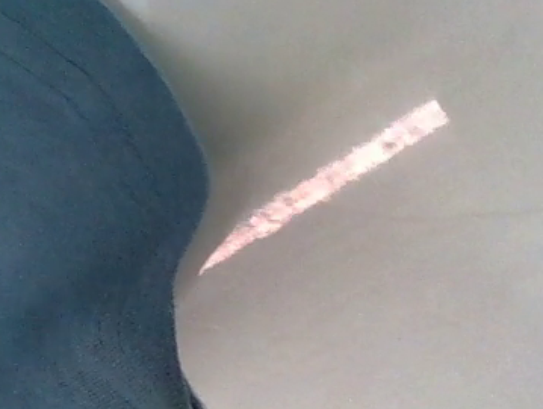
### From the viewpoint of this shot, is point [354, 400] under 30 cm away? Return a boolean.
True

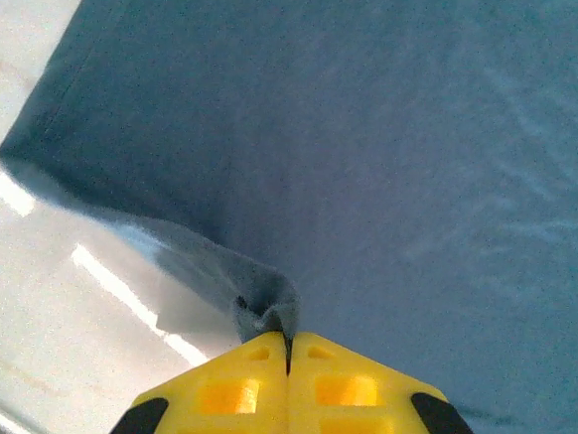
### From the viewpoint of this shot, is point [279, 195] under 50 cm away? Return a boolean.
True

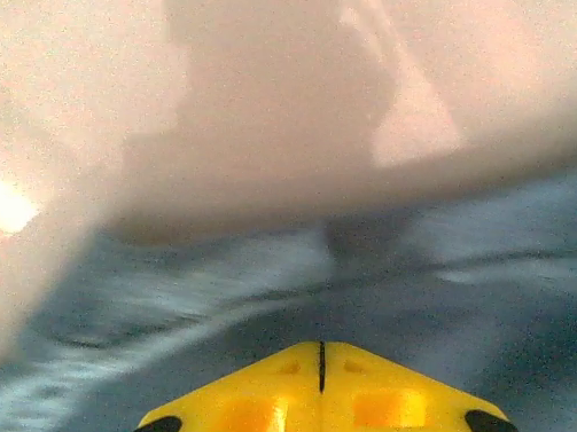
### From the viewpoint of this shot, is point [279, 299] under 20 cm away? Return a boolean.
True

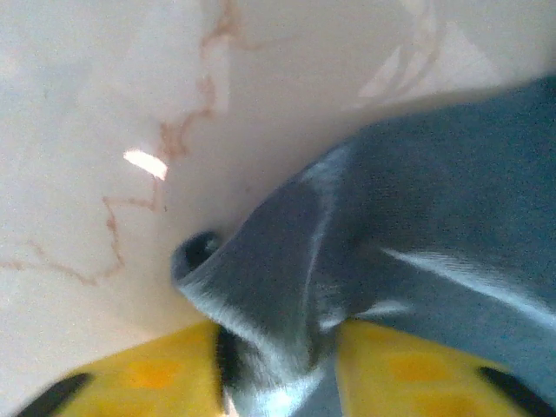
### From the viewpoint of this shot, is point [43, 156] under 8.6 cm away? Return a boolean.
True

